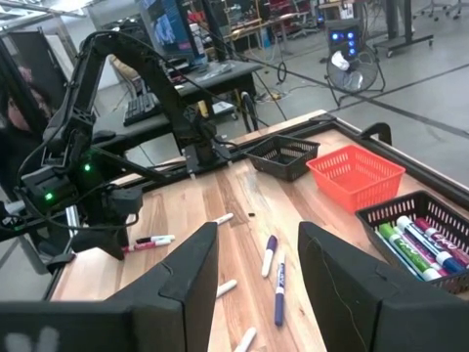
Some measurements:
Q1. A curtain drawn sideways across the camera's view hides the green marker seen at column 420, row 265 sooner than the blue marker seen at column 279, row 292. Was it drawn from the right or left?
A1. Right

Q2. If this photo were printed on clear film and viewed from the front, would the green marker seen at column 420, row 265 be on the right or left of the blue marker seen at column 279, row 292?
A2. Right

